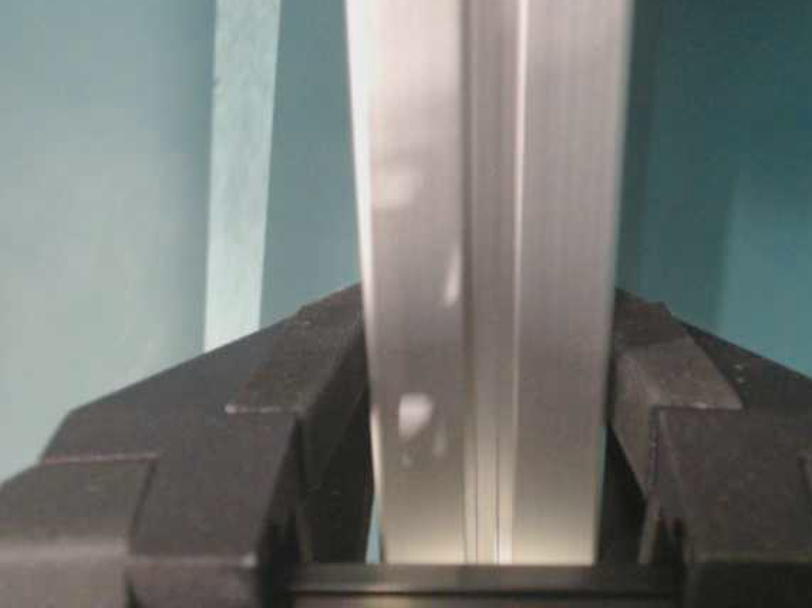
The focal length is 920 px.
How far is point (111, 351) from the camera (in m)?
0.210
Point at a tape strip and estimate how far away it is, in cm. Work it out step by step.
Location: (243, 138)
Endpoints: (211, 137), (272, 139)
Size in pixels = sqrt((272 - 211)**2 + (139 - 137)**2) = 61 px
True size ~ 1.2 cm
Depth = focal length * true size / size in pixels = 920 * 1.2 / 61 = 18.1 cm
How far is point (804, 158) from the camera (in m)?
0.192
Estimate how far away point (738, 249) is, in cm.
20.2
